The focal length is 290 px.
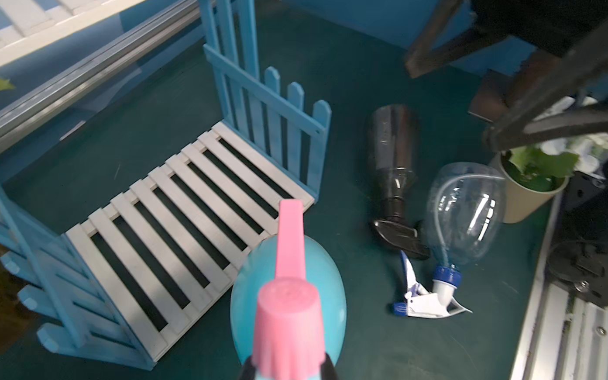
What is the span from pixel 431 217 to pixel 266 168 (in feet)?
0.746

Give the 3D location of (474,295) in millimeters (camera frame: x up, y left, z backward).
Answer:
(-121, -209, -374)

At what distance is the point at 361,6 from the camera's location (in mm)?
622

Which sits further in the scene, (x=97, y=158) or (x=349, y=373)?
(x=97, y=158)

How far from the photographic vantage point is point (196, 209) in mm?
393

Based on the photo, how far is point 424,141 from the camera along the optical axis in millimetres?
485

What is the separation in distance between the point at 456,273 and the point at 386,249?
8.3 cm

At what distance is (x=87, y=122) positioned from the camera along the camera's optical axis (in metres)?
0.464

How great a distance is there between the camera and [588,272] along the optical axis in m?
0.357

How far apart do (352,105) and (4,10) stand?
441 mm

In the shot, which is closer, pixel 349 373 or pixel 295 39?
pixel 349 373

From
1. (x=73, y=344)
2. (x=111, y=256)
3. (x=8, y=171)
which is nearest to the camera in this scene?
(x=73, y=344)

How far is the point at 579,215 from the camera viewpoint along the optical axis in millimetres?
376

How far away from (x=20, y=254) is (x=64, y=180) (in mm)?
239

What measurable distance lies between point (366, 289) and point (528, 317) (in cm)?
18.6

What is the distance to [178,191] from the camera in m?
0.402

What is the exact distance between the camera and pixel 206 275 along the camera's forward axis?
35.4cm

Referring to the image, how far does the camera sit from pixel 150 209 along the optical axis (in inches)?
15.22

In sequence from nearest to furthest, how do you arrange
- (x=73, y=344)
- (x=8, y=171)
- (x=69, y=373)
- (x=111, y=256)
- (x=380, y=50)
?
(x=73, y=344)
(x=69, y=373)
(x=111, y=256)
(x=8, y=171)
(x=380, y=50)

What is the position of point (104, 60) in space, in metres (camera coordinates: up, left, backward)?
(0.192, 0.317, -0.447)

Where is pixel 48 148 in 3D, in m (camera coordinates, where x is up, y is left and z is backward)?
(0.061, 0.397, -0.437)

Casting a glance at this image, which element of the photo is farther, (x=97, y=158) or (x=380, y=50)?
(x=380, y=50)

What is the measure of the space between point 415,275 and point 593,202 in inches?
8.81
